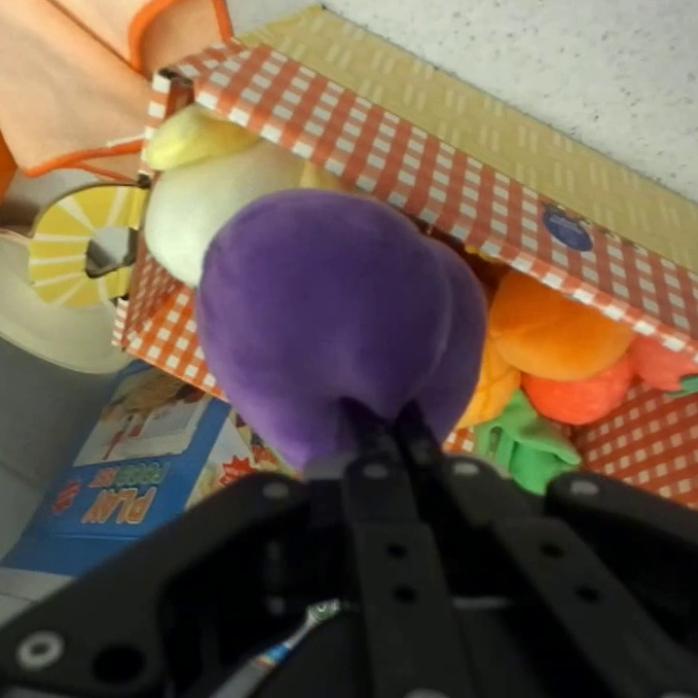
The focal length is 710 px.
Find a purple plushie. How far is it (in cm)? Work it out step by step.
Location: (334, 300)
Edge pixels: (301, 189), (373, 416)
Apparent span = sqrt((373 - 301)^2 + (416 - 189)^2) = 238 px
Actual span ≈ 5.6 cm
Distance = focal length * actual span / apparent span = 710 * 5.6 / 238 = 16.7 cm
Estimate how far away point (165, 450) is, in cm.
43.8
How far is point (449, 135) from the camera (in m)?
0.244
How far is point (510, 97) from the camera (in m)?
0.279
